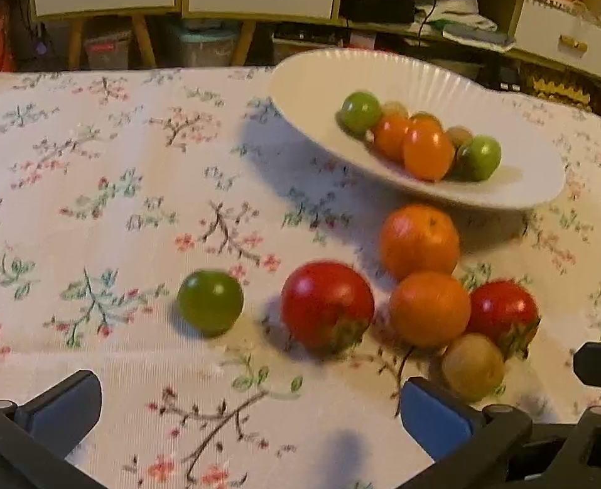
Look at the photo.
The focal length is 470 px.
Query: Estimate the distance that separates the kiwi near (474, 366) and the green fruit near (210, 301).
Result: 4.5in.
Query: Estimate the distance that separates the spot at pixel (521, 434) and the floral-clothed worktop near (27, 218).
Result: 10.0in.
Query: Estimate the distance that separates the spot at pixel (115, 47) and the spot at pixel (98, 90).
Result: 35.4in.
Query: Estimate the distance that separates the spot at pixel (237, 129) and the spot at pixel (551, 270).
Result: 9.1in.
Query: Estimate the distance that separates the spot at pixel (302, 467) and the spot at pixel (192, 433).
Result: 1.7in.
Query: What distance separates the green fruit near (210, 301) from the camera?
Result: 7.5in.
